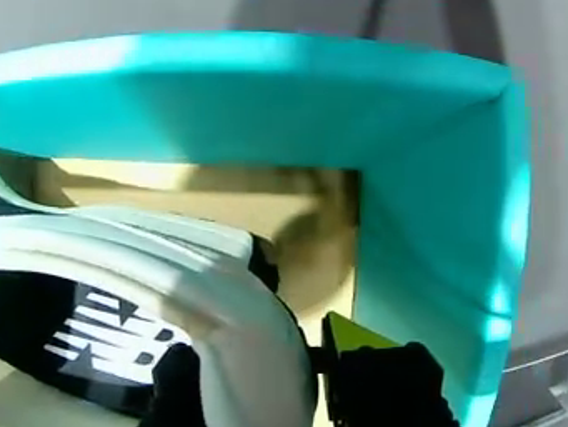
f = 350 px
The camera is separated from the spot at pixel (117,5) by 19.3 centimetres.
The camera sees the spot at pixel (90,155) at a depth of 17.9 centimetres.
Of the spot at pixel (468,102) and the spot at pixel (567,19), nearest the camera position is the spot at pixel (468,102).
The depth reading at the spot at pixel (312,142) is 13.1 centimetres.
